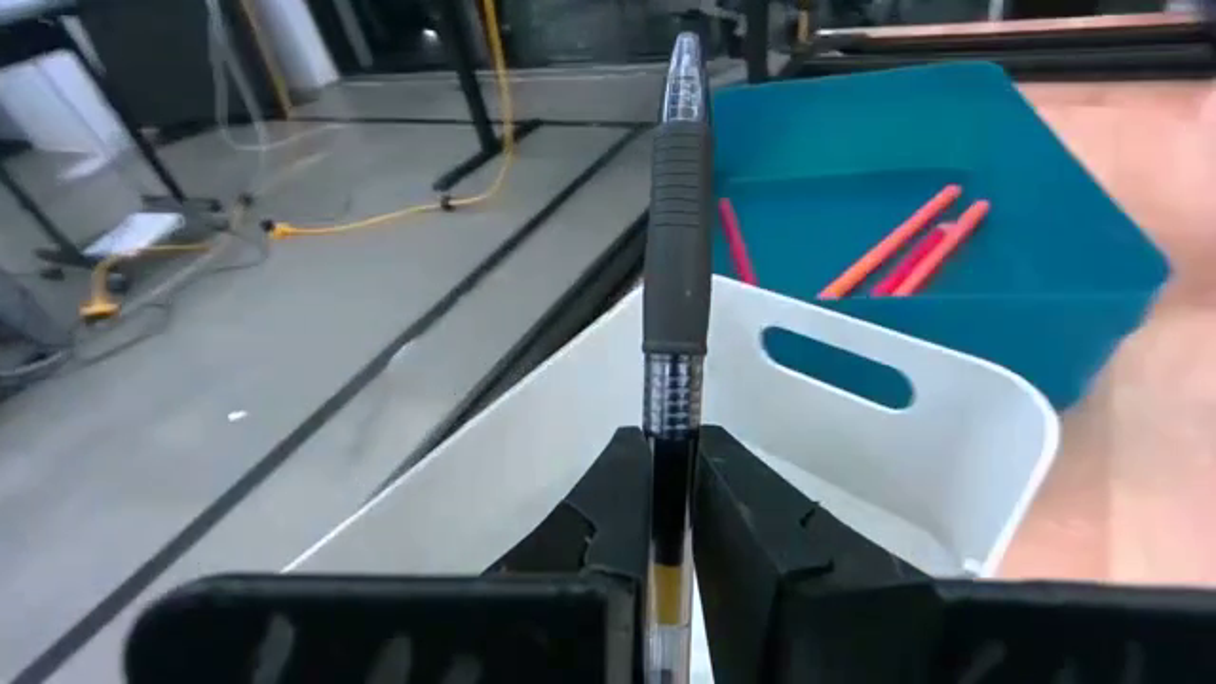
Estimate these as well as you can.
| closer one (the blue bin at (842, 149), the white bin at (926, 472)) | the white bin |
